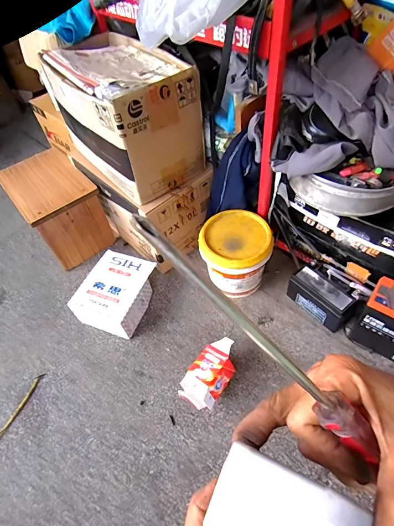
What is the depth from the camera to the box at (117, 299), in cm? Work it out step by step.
Edge pixels: (126, 254), (98, 329)
Physical size parallel to the image plane ≈ 21.3 cm
Size in the image = √((126 - 98)² + (329 - 254)²) = 80 px
Focal length ≈ 320 px
Distance from the camera = focal length · physical size / size in the image = 320 · 21.3 / 80 = 85.2 cm
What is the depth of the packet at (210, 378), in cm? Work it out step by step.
Edge pixels: (232, 340), (190, 403)
Physical size parallel to the image plane ≈ 16.9 cm
Size in the image = √((232 - 190)² + (403 - 340)²) = 76 px
Distance from the camera = focal length · physical size / size in the image = 320 · 16.9 / 76 = 71.2 cm
